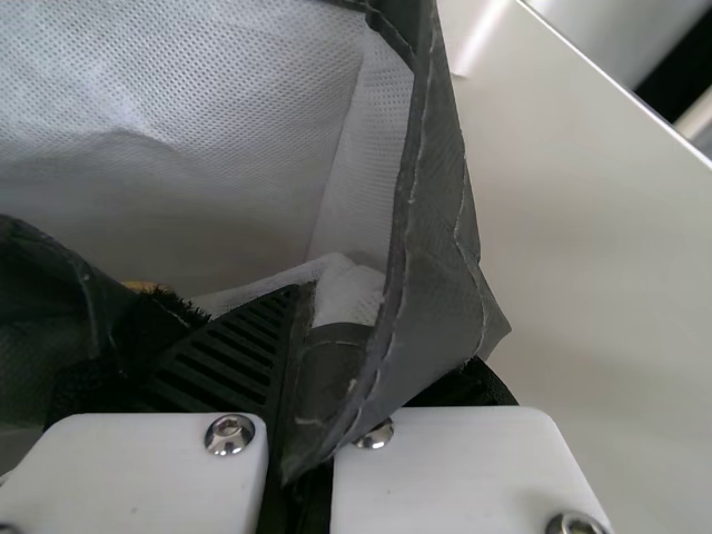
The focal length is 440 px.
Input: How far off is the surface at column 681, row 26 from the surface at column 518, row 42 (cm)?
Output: 53.0 centimetres
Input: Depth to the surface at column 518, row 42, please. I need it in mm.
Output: 214 millimetres
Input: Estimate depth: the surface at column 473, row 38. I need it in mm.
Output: 229 millimetres
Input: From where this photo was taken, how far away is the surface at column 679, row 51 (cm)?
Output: 58.6 centimetres
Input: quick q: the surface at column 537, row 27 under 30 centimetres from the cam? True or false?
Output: True
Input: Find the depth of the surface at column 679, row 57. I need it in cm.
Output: 58.5 centimetres
